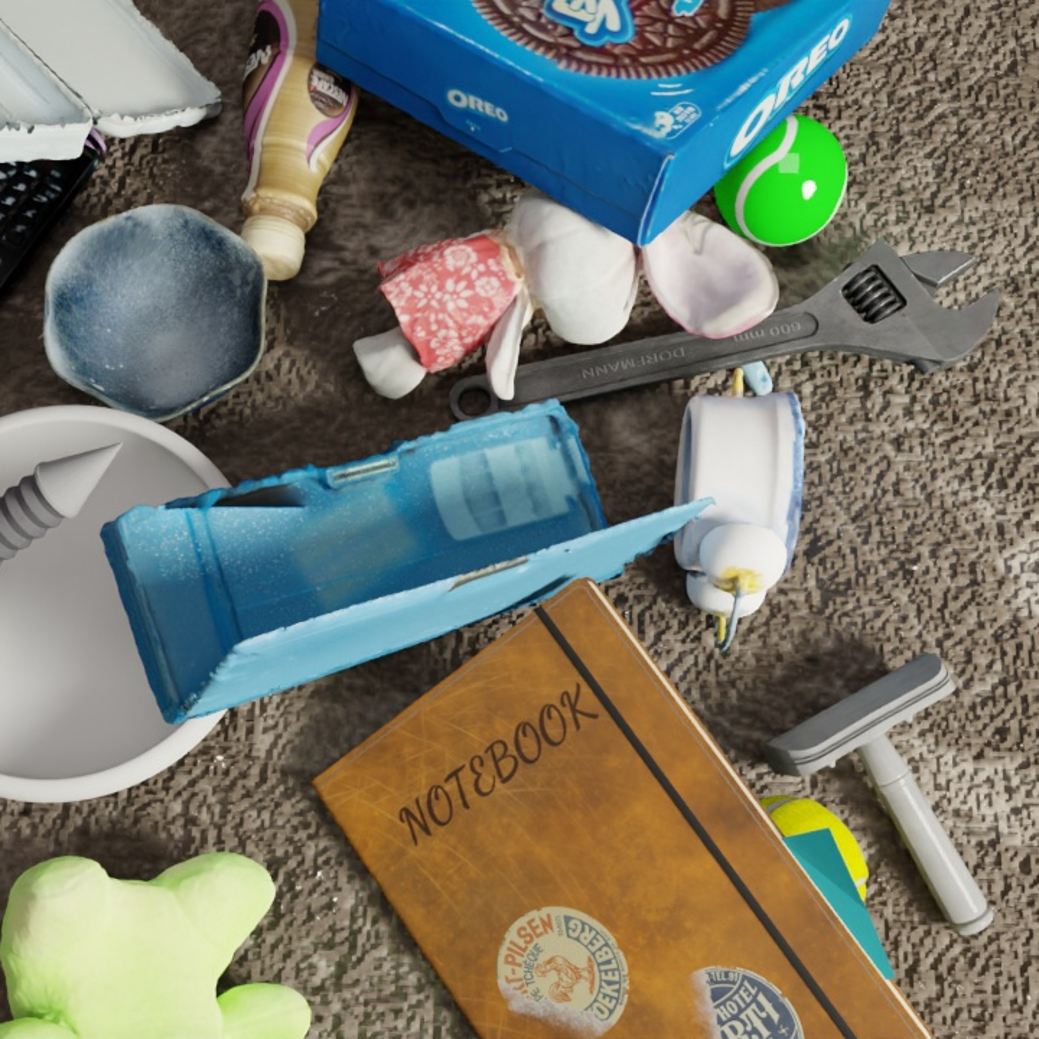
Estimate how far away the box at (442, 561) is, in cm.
55.0
